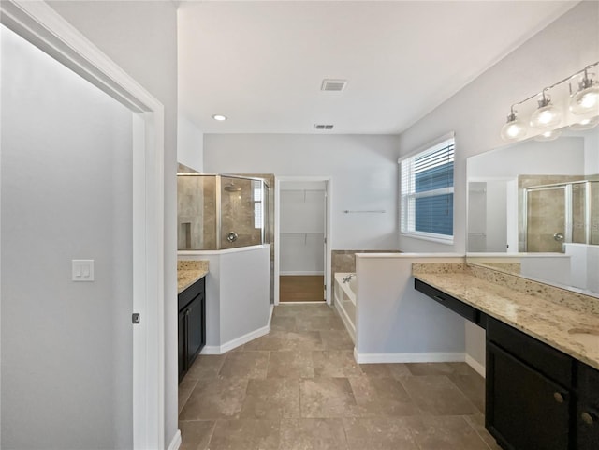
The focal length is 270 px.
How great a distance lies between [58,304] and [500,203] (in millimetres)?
2987

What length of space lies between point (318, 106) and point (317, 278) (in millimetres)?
4029

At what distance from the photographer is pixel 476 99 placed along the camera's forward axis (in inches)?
96.7

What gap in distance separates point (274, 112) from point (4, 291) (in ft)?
9.28

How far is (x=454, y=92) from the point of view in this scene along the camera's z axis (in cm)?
276

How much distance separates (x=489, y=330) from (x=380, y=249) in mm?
2698

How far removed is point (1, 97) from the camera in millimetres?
1378

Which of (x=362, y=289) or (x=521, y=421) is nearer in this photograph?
(x=521, y=421)

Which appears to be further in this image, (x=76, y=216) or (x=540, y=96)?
(x=540, y=96)

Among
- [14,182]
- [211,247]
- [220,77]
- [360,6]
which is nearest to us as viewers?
[14,182]

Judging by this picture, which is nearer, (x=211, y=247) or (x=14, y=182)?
(x=14, y=182)

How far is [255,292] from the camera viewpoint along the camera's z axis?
10.5 feet

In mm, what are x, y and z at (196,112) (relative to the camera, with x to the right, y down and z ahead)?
(-1243, -1356, 3299)

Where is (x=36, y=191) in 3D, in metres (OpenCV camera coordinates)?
(-1.32, -0.17, 1.38)

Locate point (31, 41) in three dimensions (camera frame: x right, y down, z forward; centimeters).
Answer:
(-79, -54, 81)

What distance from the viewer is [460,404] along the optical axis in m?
2.06

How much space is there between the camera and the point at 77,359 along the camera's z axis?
1403 mm

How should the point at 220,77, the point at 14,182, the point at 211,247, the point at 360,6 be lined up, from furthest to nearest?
the point at 211,247
the point at 220,77
the point at 360,6
the point at 14,182

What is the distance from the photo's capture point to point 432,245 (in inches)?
129

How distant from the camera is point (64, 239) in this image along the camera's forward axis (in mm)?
1394

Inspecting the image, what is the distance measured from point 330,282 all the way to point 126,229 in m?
3.35

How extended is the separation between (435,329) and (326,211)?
7.50 feet

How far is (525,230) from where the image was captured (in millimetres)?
1975
